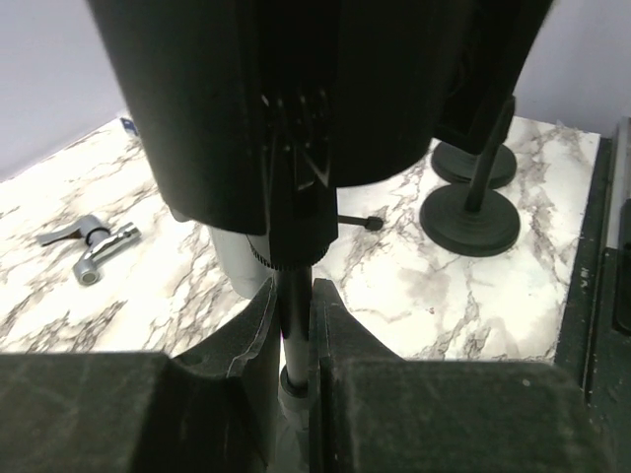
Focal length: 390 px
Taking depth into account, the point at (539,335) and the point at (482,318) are 0.05 m apart.
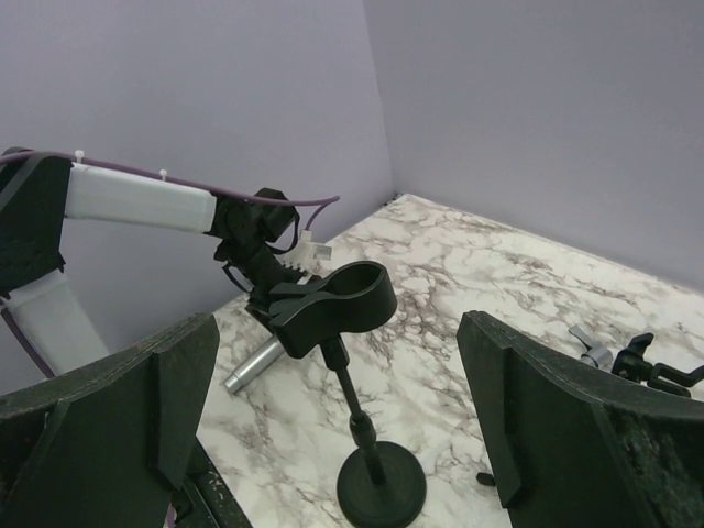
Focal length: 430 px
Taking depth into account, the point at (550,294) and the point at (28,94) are 0.85 m apart.
